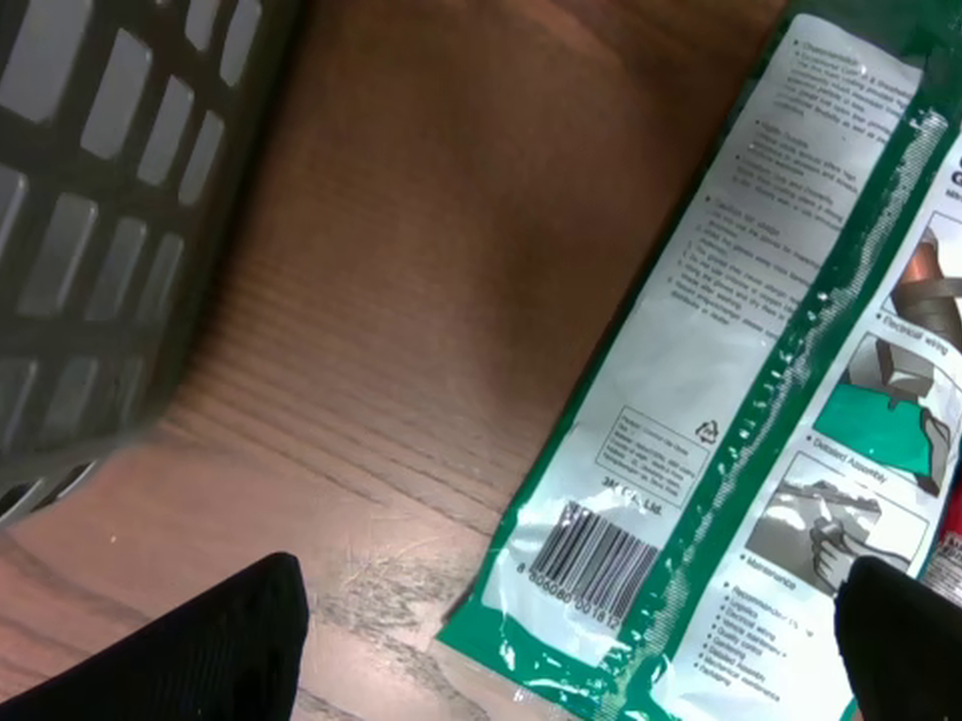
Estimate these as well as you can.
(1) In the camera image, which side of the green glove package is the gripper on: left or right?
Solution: Left
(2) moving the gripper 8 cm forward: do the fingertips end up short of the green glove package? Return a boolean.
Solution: True
